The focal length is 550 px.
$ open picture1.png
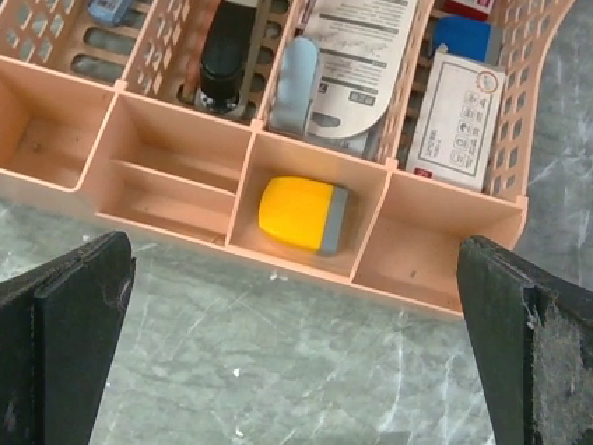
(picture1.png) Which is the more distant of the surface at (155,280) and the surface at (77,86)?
the surface at (155,280)
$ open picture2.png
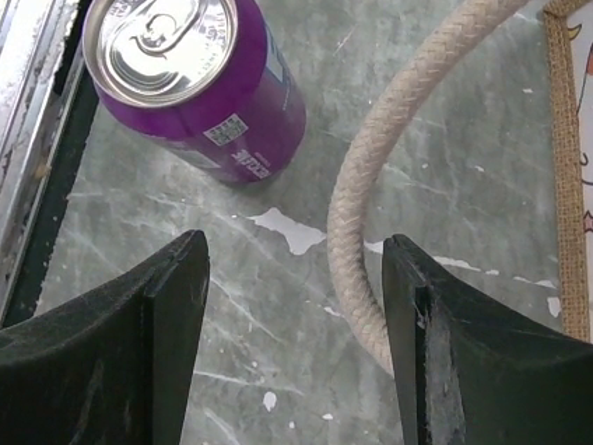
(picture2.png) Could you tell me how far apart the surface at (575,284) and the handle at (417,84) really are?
6.9 inches
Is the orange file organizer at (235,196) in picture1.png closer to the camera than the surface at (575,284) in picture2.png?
no
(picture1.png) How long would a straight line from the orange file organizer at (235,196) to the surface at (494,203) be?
6.0 inches
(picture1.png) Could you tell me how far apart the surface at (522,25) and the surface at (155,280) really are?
12.4 inches
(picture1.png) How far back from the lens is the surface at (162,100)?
15.2 inches
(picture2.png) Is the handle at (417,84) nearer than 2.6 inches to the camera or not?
no
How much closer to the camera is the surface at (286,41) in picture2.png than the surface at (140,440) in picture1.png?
2.3 inches
